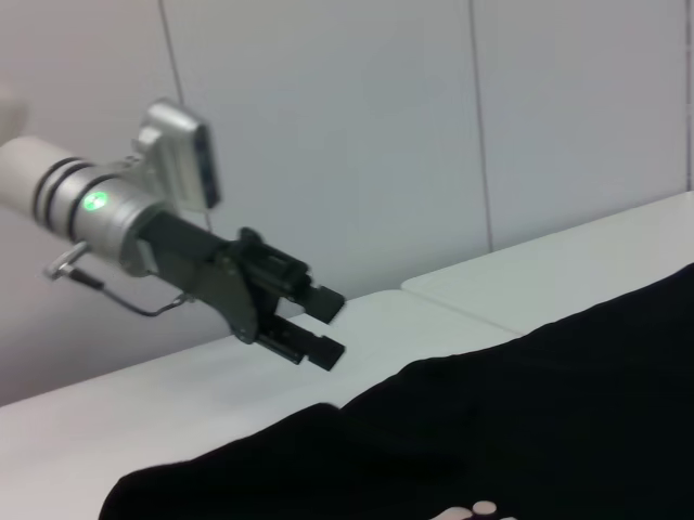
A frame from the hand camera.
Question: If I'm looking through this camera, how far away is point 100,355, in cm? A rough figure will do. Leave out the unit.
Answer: 78

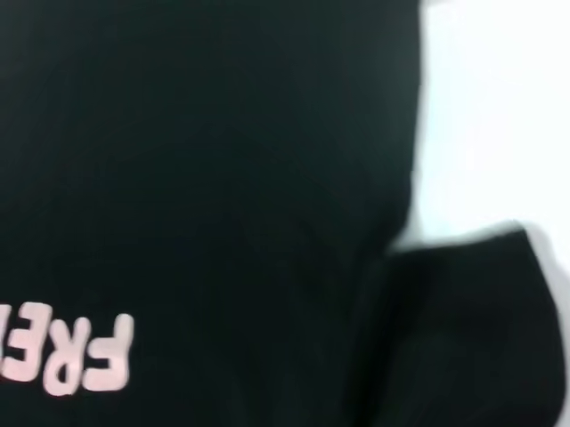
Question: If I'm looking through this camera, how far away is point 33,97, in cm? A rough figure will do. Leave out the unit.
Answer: 48

